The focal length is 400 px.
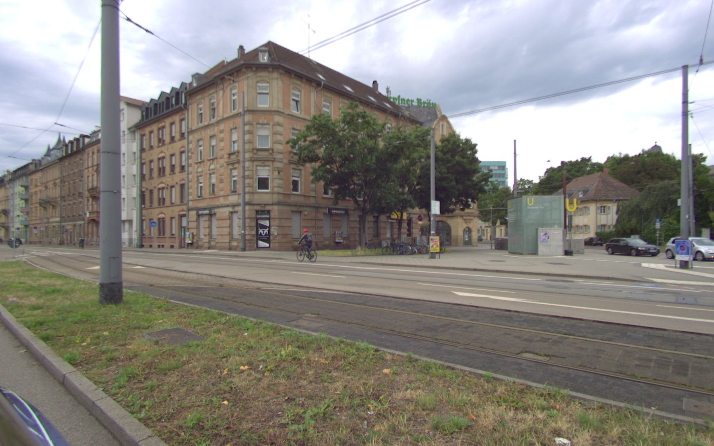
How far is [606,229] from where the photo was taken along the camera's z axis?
68.2 metres

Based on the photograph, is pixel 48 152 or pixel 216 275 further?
pixel 48 152

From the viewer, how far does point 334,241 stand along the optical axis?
38778mm

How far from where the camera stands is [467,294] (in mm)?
9819

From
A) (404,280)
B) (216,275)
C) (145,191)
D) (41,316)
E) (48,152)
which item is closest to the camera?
(41,316)

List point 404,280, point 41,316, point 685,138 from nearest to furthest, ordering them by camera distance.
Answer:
point 41,316, point 404,280, point 685,138

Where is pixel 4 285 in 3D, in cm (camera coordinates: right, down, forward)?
(-946, 163, 1055)

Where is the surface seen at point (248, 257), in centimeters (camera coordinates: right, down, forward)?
(-773, 242, 2813)

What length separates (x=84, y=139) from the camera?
6257cm

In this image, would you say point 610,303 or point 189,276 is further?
point 189,276

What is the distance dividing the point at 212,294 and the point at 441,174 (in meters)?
29.6

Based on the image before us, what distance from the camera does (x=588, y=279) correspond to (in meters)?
14.0

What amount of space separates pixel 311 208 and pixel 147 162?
23233 millimetres

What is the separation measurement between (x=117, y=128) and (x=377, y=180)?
22841 millimetres

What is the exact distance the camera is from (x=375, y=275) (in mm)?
14973

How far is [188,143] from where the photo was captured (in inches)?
1570

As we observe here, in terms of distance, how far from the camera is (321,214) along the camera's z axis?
123 ft

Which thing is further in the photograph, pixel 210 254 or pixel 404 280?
pixel 210 254

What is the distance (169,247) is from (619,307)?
42698 millimetres

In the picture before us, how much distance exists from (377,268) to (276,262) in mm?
7083

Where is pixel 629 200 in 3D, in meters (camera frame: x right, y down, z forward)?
(41.21, -3.25, 60.33)

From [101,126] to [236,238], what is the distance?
27.5m

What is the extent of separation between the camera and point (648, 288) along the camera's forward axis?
439 inches
